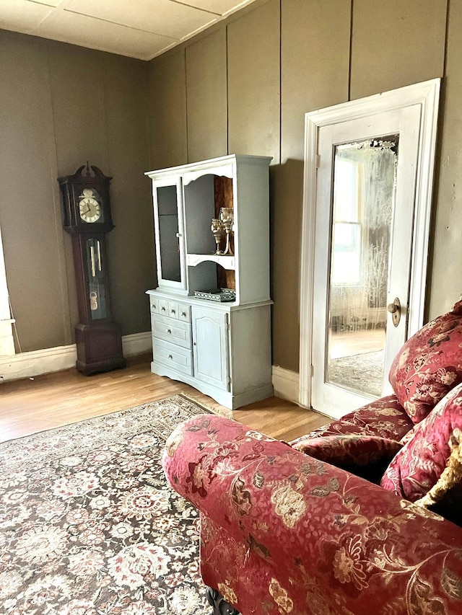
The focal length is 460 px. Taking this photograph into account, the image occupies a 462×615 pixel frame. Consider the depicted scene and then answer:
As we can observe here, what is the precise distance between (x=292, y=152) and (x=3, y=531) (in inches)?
110

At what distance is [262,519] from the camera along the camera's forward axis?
1.06m

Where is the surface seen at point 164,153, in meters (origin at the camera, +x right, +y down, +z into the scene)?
(-0.64, -1.49, 4.40)

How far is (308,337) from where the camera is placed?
10.6 feet

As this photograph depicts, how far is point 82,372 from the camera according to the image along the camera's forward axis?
4.21m

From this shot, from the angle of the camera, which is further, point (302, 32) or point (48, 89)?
point (48, 89)

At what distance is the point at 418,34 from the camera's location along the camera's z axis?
2.38 m

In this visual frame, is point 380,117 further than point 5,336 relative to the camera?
No

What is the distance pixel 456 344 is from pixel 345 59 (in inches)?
77.1

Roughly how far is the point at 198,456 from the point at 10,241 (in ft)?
11.1

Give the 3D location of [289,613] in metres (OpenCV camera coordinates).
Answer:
(0.15, 0.80, 1.19)

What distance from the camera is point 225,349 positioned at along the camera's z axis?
10.9 ft

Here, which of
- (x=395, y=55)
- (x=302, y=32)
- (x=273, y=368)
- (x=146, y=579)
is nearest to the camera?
(x=146, y=579)

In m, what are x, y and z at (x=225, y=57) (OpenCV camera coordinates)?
(-0.04, -1.95, 3.55)

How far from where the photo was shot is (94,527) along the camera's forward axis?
2076 mm

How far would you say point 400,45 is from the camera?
8.07 feet

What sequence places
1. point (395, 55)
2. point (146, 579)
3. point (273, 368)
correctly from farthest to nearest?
1. point (273, 368)
2. point (395, 55)
3. point (146, 579)

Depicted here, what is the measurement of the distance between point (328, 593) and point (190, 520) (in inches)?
50.4

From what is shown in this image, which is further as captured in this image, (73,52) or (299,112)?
(73,52)

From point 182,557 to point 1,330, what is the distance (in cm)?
289

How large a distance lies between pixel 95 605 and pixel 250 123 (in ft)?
10.2

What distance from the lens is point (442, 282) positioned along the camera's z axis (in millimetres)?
2459

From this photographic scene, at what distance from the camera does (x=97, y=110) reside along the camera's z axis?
4.24 meters
